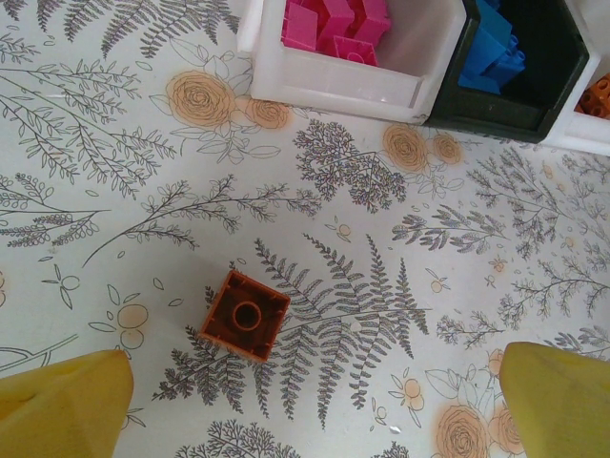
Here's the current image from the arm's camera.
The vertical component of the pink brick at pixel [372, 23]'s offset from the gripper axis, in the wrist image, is 3.5 in up.
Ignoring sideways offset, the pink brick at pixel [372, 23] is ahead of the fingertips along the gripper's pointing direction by 8.9 in.
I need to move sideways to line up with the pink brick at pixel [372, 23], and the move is 1.7 in right.
